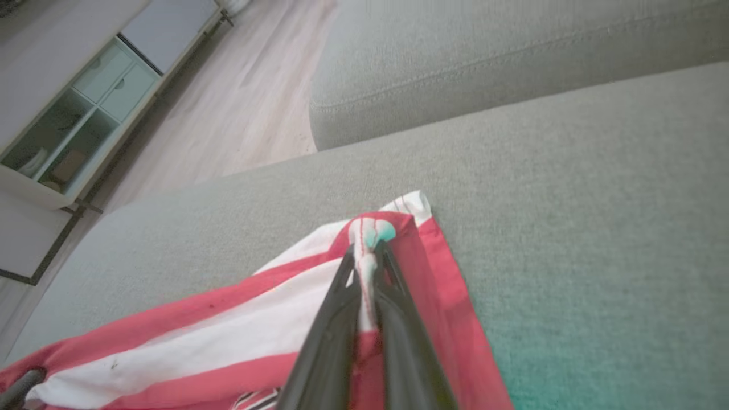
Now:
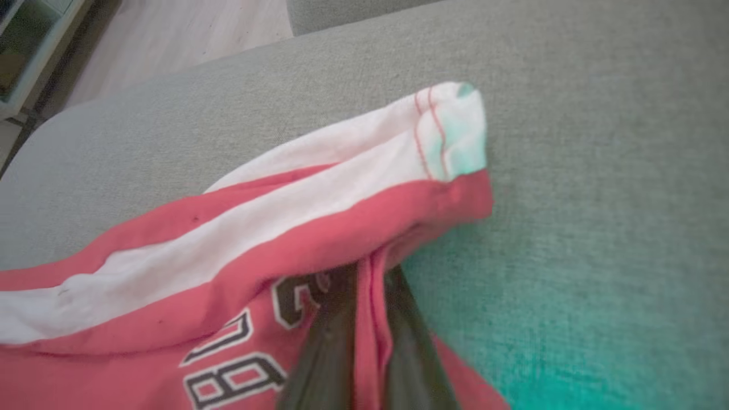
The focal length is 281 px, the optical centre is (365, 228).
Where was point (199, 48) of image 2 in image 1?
[234, 146]
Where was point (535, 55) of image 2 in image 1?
[481, 171]
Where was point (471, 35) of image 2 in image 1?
[439, 157]
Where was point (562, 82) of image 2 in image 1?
[500, 190]
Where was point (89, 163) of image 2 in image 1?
[153, 252]
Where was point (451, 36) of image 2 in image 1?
[426, 158]
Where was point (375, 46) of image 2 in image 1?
[375, 166]
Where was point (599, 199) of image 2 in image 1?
[526, 270]
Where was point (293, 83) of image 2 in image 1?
[317, 191]
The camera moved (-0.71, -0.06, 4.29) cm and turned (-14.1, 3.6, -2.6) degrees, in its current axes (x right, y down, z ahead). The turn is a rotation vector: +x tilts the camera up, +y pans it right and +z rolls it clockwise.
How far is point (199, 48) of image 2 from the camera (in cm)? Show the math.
In image 1: (234, 146)
Lens distortion: small
Corrected for the turn = (234, 146) rotated by (14.1, -3.6, 2.6) degrees = (201, 51)
Shift in y = 51 - 48 = 3 px, too small to triangulate
Estimated depth: about 99.4 cm
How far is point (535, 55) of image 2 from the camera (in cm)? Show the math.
In image 1: (481, 171)
Lens distortion: small
Corrected for the turn = (481, 171) rotated by (14.1, -3.6, 2.6) degrees = (474, 102)
Shift in x = 474 - 535 = -61 px
Pixels from centre = 474 - 365 = 109 px
Depth = (focal length * move right - pixels from centre * move ahead) / shift = (281 * (-0.71) - 109 * 4.29) / (-61) = (-199.51 - 467.61) / (-61) = -667.12 / (-61) = 10.9 cm
